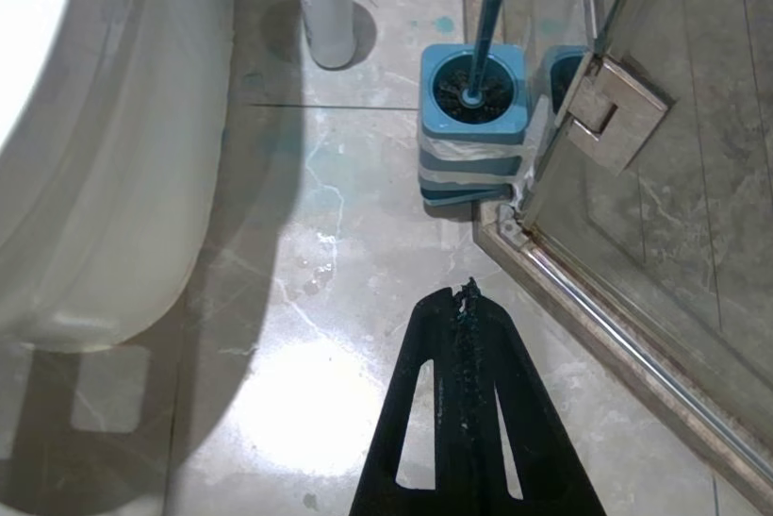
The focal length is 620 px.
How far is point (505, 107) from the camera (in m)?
0.576
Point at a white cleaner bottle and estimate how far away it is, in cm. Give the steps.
Location: (335, 58)
Edge pixels: (306, 35), (353, 32)
Span in pixels = √((353 - 306)² + (35 - 32)²) = 47 px
True span ≈ 5.7 cm
Distance = focal length · true span / span in pixels = 620 · 5.7 / 47 = 75.2 cm
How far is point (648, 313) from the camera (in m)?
0.608
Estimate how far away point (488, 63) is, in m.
0.575
